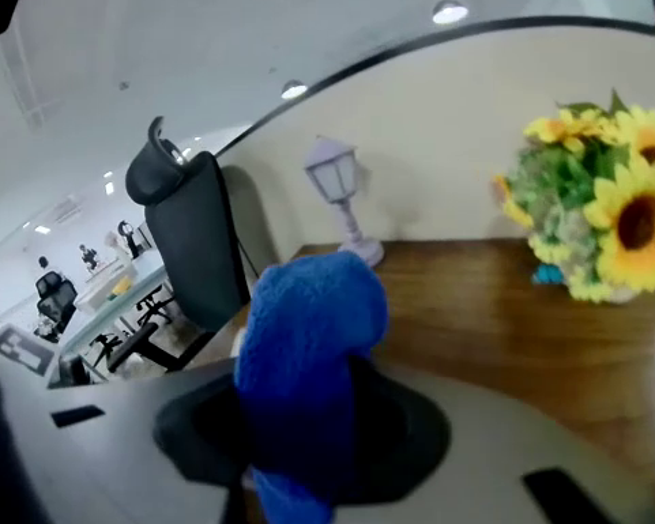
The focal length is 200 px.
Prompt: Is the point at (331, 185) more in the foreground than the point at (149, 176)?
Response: yes

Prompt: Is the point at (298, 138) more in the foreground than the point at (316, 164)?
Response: no

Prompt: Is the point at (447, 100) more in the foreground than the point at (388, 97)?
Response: yes

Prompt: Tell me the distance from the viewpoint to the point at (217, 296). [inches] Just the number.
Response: 20.2

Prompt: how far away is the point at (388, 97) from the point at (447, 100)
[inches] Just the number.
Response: 2.9

